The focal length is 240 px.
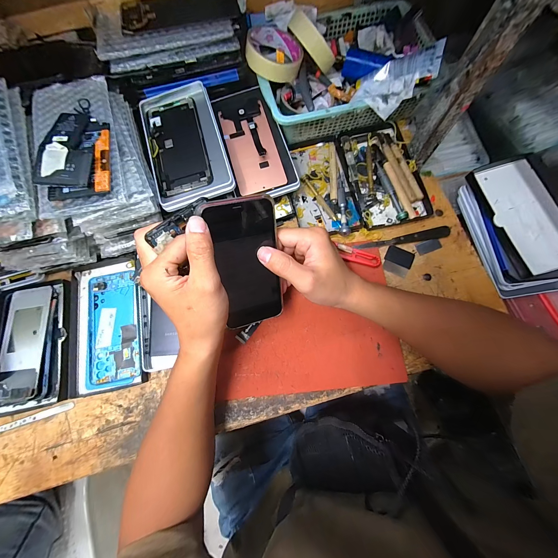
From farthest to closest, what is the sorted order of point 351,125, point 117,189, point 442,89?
point 351,125, point 442,89, point 117,189

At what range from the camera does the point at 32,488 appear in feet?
1.003

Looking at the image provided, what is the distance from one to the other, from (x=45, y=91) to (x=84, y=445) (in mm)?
449

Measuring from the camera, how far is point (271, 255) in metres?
0.246

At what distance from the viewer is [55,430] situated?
0.324 m

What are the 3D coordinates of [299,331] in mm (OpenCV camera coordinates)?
(29, 74, 336)

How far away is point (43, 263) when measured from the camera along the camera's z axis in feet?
1.062

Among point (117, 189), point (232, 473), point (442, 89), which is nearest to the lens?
point (117, 189)

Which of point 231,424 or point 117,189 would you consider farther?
point 231,424

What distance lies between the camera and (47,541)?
47.6 centimetres

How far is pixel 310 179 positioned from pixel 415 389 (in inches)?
30.85

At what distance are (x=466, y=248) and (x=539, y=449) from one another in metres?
0.246

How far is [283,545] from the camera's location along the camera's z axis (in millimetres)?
249

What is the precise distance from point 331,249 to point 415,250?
0.587 feet

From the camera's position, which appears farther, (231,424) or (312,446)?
(312,446)

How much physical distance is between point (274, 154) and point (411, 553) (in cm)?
46.5

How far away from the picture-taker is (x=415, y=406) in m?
0.790

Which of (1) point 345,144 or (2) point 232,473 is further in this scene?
(2) point 232,473

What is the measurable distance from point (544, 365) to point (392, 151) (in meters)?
0.340

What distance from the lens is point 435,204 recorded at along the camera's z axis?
37.4 centimetres

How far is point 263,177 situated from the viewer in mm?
351

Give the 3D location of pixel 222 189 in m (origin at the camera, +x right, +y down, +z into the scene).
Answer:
(-0.073, -0.116, 0.308)

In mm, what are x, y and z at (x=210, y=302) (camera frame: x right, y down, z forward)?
(-61, 21, 214)
